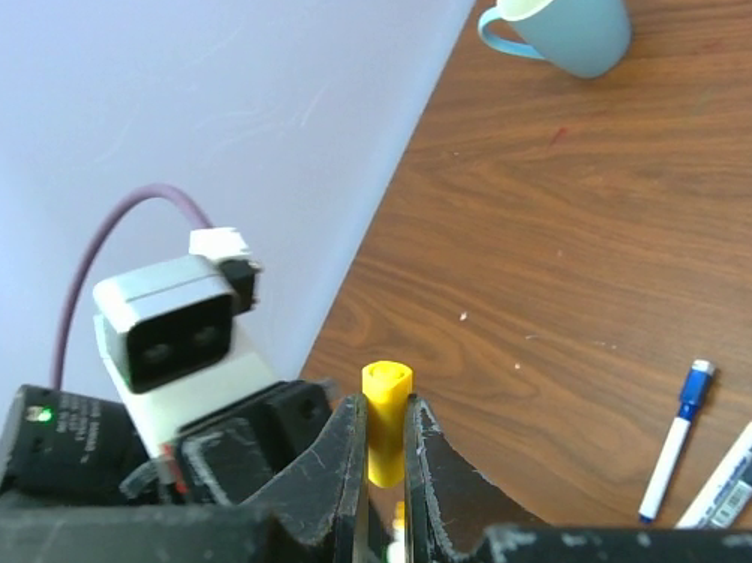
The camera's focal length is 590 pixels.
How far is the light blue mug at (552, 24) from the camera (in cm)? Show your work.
Physical size ≈ 13.0 cm
Endpoints: (478, 24), (629, 24)
Apparent size = 629 - 478 = 151 px
Distance from the camera = focal length × physical size / apparent size = 590 × 13.0 / 151 = 50.8 cm
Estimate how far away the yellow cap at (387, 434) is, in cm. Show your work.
Physical size ≈ 3.2 cm
Endpoints: (387, 361), (387, 487)
Apparent size = 487 - 361 = 126 px
Distance from the camera = focal length × physical size / apparent size = 590 × 3.2 / 126 = 15.0 cm
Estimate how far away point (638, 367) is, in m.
0.42
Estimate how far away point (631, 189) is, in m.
0.47
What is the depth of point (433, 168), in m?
0.67
